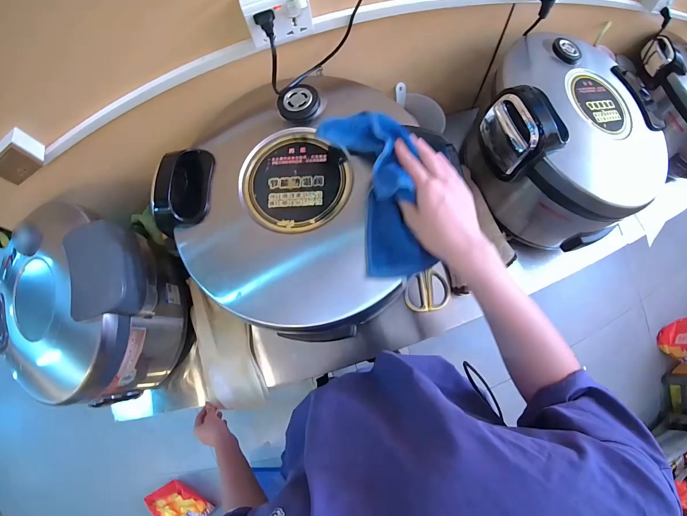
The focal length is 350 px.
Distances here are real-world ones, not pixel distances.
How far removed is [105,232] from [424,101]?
2.205 feet

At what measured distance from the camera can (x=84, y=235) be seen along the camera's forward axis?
0.457 meters

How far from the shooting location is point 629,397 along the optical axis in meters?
1.260

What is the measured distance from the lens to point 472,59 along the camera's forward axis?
2.112 ft

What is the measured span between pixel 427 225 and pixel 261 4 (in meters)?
0.348

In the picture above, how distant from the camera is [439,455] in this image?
24.0 centimetres

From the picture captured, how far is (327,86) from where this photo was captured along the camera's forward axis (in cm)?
53.7

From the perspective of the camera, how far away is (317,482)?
25.4cm

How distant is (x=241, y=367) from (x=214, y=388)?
8.2 centimetres

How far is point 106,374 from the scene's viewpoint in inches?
18.56

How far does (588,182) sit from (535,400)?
0.423 m

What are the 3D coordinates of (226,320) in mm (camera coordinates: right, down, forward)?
(-254, 137, 722)

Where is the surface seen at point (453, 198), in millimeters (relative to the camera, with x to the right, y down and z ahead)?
(126, -68, 386)

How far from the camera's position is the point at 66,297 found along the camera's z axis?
0.433 m

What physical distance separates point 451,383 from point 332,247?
389mm

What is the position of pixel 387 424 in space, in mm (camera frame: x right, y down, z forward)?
(45, 168, 324)

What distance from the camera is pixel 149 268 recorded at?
538 mm
